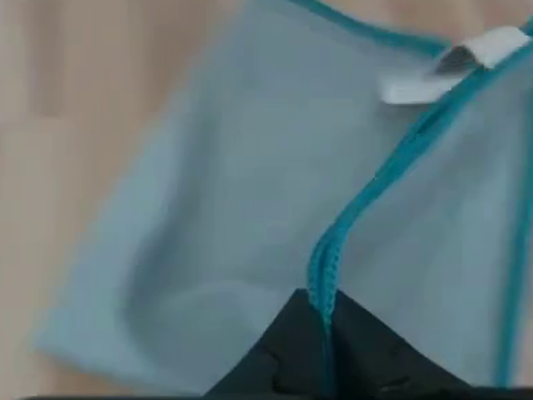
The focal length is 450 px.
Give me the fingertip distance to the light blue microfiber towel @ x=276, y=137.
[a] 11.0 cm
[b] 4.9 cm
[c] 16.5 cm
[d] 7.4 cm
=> [a]
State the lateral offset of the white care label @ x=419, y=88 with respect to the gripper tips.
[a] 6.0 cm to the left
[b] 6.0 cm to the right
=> [b]
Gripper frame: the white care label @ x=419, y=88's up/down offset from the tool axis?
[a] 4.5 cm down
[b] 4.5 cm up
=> [b]
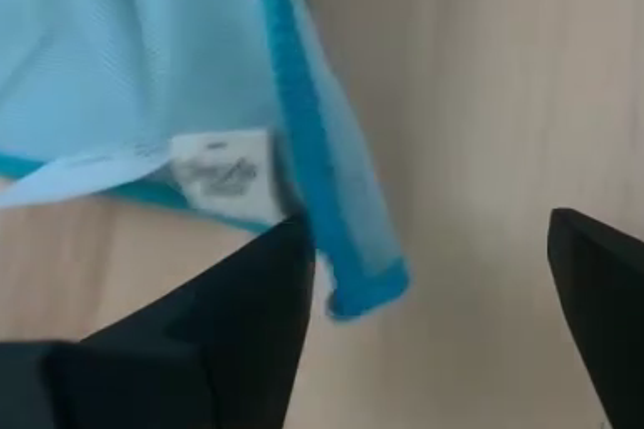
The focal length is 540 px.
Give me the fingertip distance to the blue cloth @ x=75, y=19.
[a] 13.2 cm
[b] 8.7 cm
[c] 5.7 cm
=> [a]
